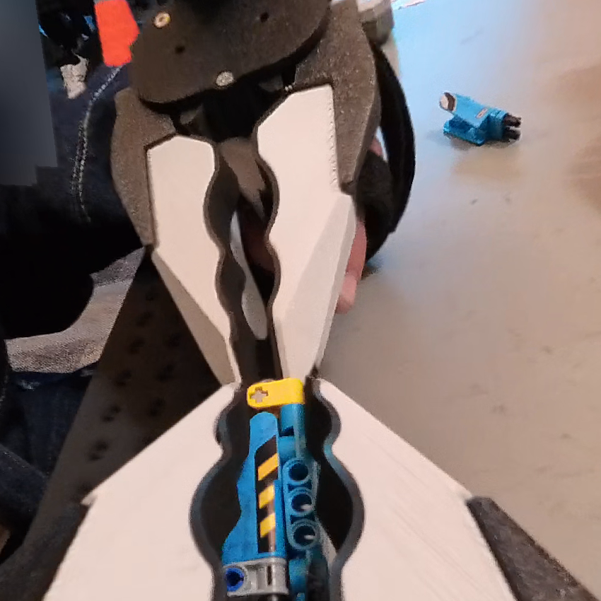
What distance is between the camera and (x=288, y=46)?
0.674 feet

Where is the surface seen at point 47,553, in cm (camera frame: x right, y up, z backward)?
(-3.7, -3.7, -7.6)

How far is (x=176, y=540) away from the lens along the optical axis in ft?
0.258

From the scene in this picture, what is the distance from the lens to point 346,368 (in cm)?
25.7

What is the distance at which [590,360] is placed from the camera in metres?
0.221

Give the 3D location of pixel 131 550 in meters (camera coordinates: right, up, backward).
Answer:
(-0.025, -0.037, -0.077)

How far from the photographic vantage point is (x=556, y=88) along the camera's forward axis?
1.260 feet

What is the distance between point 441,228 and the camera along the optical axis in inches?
12.37

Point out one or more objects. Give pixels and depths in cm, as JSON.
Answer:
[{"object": "yellow connector", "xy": [275, 391], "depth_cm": 14.5}, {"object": "small blue brick assembly", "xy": [272, 500], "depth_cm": 12.4}]

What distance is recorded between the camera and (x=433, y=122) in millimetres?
403

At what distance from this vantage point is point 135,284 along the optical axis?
0.331 metres
